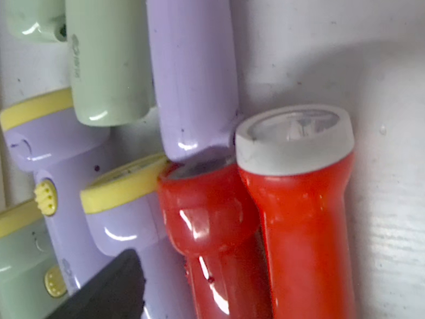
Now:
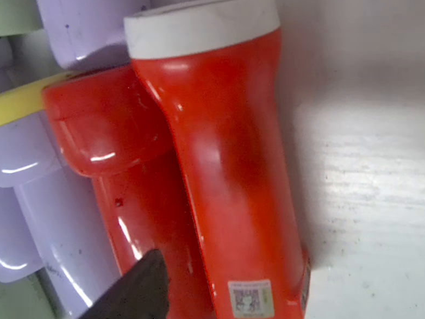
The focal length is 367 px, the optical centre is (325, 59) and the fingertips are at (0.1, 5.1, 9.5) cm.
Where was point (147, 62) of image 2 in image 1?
[254, 176]
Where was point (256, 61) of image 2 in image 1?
[336, 179]
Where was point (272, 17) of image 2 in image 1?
[349, 142]
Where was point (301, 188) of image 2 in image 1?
[358, 273]
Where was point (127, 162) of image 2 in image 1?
[223, 246]
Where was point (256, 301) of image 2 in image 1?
out of view
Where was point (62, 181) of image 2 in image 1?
[158, 252]
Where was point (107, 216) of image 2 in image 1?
[198, 290]
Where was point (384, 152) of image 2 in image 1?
out of view
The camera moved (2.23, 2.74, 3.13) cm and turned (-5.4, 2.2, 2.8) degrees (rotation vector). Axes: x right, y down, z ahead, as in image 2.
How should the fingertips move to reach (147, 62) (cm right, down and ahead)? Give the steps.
Match in image 1: (254, 176)
Lens distortion: small
Without the rotation = (254, 176) rotated by (5.4, -2.2, -2.8) degrees = (246, 143)
Disparity in x = 246 - 147 = 99 px
Pixels from centre = 246 - 325 = -79 px
Depth = (focal length · move right - pixels from centre · move ahead) / disparity = (367 · 2.23 - (-79) · 3.13) / 99 = (818.41 - (-247.27)) / 99 = 1065.68 / 99 = 10.8 cm
Right of the camera = (x - centre x) · depth / focal length = (147 - 325) · 10.8 / 367 = -5.2 cm
Down from the camera = (y - centre y) · depth / focal length = (62 - 59) · 10.8 / 367 = 0.1 cm
From the fingertips = (right, down, depth) - fingertips = (-5.2, 0.1, 10.8) - (0.1, 5.1, 9.5) = (-5.3, -5.0, 1.3) cm
If I closed now, would that point be between the fingertips? no
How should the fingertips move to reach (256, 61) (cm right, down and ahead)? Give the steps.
Match in image 1: (336, 179)
Lens distortion: small, but non-square pixels can throw off triangulation
Estimated depth ≈ 11.4 cm
Right of the camera = (x - centre x) · depth / focal length = (256 - 325) · 11.4 / 367 = -2.1 cm
Down from the camera = (y - centre y) · depth / focal length = (61 - 59) · 11.4 / 367 = 0.1 cm
From the fingertips = (right, down, depth) - fingertips = (-2.1, 0.1, 11.4) - (0.1, 5.1, 9.5) = (-2.2, -5.0, 1.9) cm
If I closed now, would that point be between the fingertips? no
